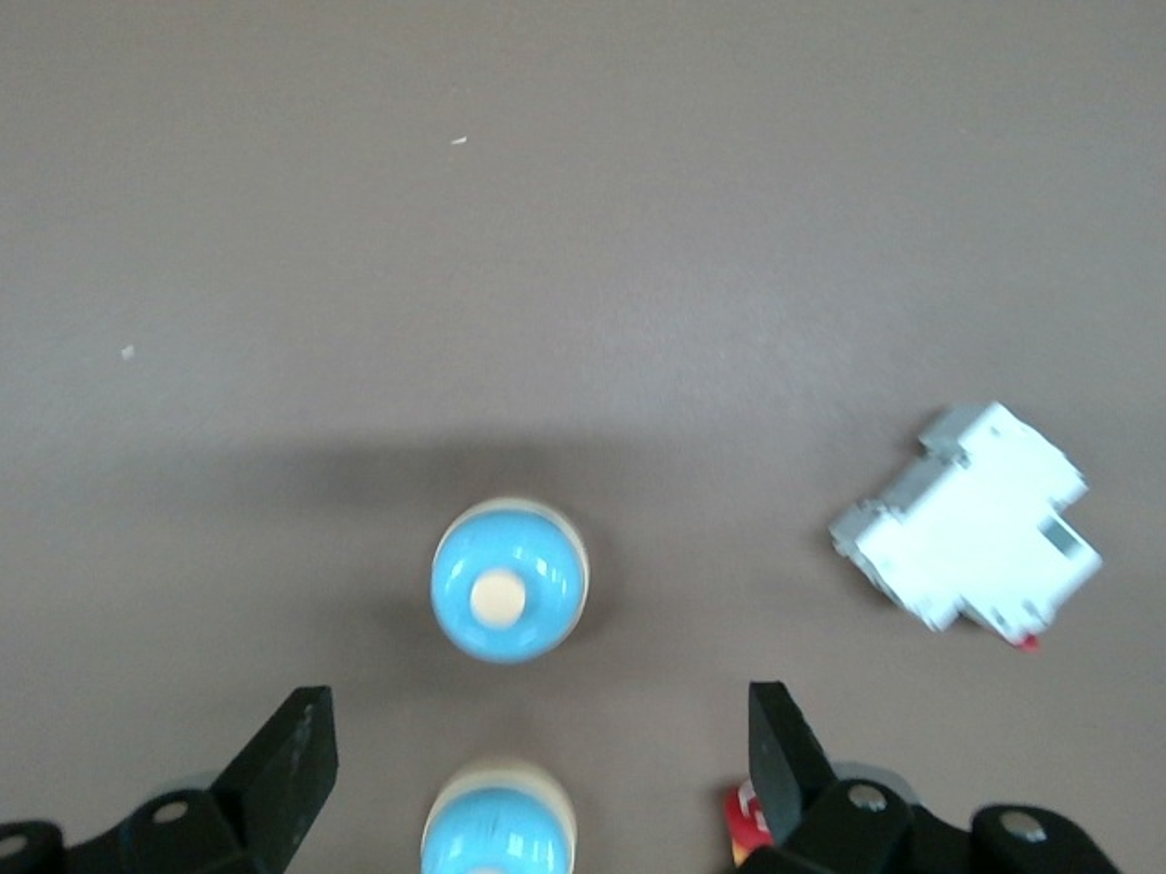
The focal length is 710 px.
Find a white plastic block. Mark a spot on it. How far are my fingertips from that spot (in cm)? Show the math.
Where the fingertips would meet: pixel (541, 696), depth ≈ 16.4 cm
White plastic block: pixel (970, 538), depth ≈ 24.4 cm
Forward = object depth − fingertip depth = 24.4 − 16.4 = 8.0 cm
Right of the fingertips ≈ 14.4 cm
Down from the fingertips ≈ -2.5 cm
Straight-line distance = √(forward² + right² + down²) = √(8.0² + 14.4² + (-2.5)²) = 16.7 cm
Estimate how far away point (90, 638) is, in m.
0.30
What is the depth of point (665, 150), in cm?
28.1
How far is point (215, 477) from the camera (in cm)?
29.4
